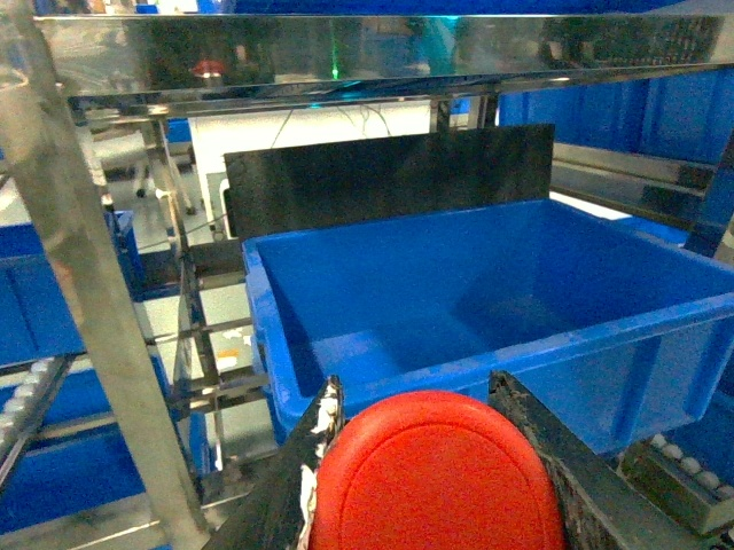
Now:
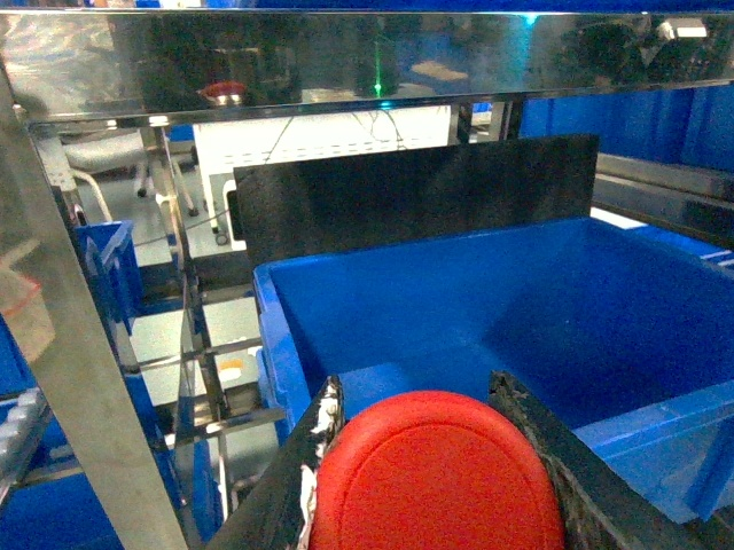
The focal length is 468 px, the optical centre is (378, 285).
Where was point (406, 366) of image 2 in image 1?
[382, 333]
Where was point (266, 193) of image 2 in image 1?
[253, 175]
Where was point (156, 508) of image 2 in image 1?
[158, 421]
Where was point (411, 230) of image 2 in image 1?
[384, 210]
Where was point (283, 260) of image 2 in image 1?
[269, 235]
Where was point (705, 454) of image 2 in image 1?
[621, 384]
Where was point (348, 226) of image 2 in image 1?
[327, 205]
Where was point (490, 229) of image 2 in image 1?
[456, 209]
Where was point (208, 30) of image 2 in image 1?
[199, 29]
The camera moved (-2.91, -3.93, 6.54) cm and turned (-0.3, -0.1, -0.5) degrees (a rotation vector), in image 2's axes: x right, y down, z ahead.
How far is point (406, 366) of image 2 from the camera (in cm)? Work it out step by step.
Same point in image 1: (382, 333)
Lens distortion: small
Corrected for the turn = (382, 333) rotated by (0.3, 0.1, 0.5) degrees = (382, 331)
Parallax in y = 331 - 366 = -35 px
Pixels from centre = 331 - 285 = 46 px
Depth = (focal length * move down - pixels from centre * move ahead) / parallax = (468 * (-3.93) - 46 * 6.54) / (-35) = (-1839.24 - 300.84) / (-35) = -2140.08 / (-35) = 61.1 cm
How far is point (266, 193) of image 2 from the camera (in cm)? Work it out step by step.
Same point in image 1: (253, 175)
Lens distortion: small
Corrected for the turn = (253, 175) rotated by (0.3, 0.1, 0.5) degrees = (255, 171)
Parallax in y = 171 - 193 = -22 px
Pixels from centre = 171 - 285 = -114 px
Depth = (focal length * move down - pixels from centre * move ahead) / parallax = (468 * (-3.93) - (-114) * 6.54) / (-22) = (-1839.24 - (-745.56)) / (-22) = -1093.68 / (-22) = 49.7 cm
